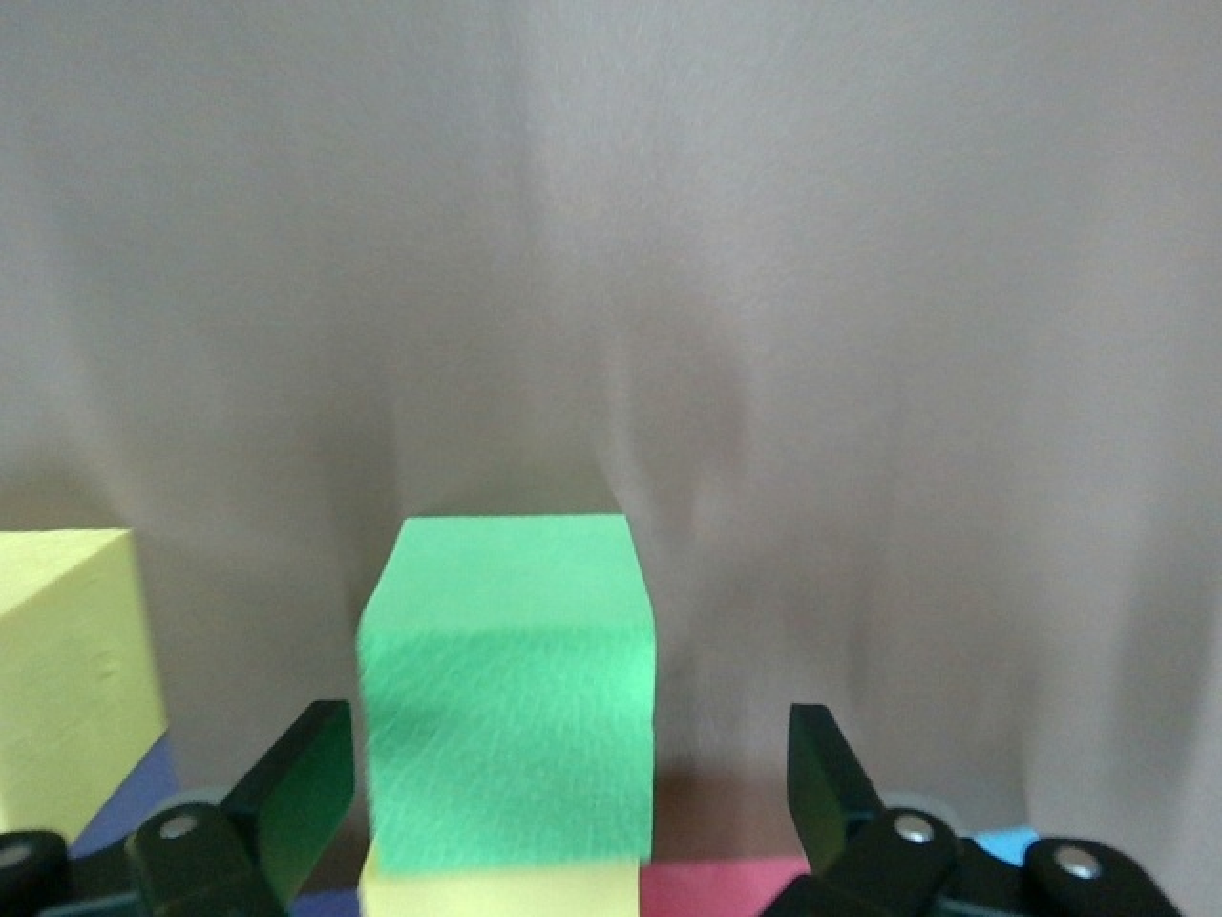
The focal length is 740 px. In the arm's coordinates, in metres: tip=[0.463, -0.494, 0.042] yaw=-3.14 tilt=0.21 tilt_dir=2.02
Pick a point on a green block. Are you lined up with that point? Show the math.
Green block: pixel (508, 698)
Spot straight below the gripper: (570, 746)
Error right in the image ≈ -0.012 m
Error up in the image ≈ 0.022 m
Image right, in the arm's axes = (cos(yaw), sin(yaw)) = (cos(-3.14), sin(-3.14)) = (-1.000, -0.002)
Image up, in the arm's axes = (-sin(yaw), cos(yaw)) = (0.002, -1.000)
Move = error right · image right + error up · image up = -0.012 · (-1.000, -0.002) + 0.022 · (0.002, -1.000) = (0.012, -0.022) m
New position = tip + move = (0.463, -0.494) + (0.012, -0.022) = (0.475, -0.516) m
Length of the move = √(0.012² + (-0.022)²) = 0.025 m
Lined up (within 0.02 m)? 0.025 ≥ 0.02, so no
